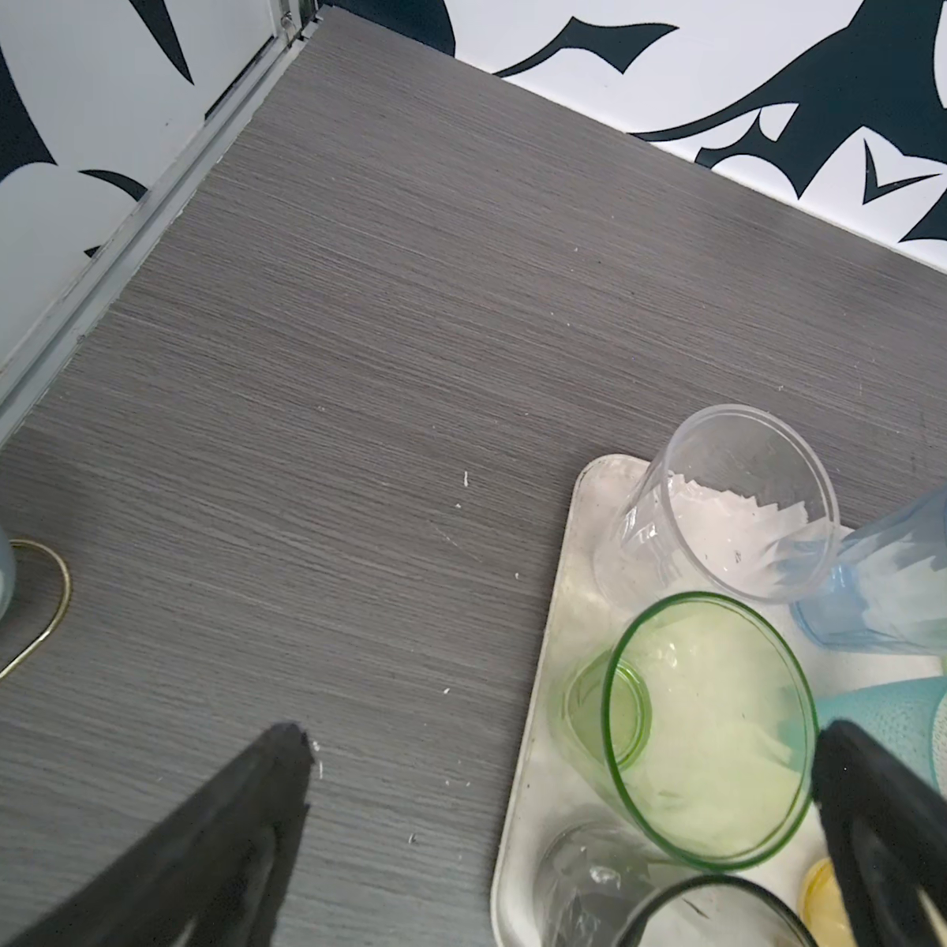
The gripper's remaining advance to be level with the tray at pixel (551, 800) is 112 mm.
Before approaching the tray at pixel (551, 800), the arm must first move 0 mm to the left and 194 mm down.
